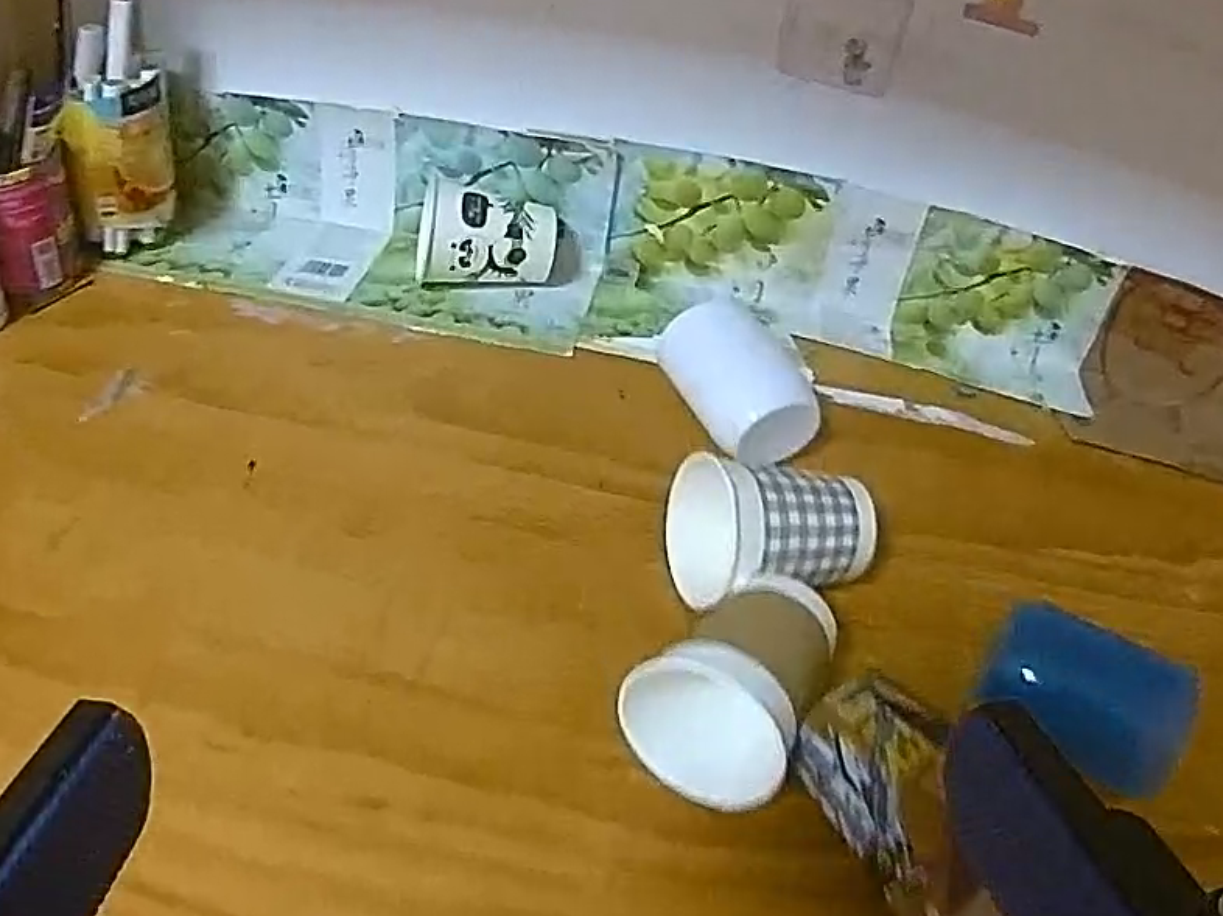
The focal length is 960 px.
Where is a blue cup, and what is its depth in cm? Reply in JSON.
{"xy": [1119, 703], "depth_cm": 34.9}
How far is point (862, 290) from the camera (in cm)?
62.8
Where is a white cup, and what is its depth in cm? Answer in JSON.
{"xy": [738, 374], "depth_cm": 50.9}
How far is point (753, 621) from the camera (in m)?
0.368
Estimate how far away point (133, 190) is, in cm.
60.2
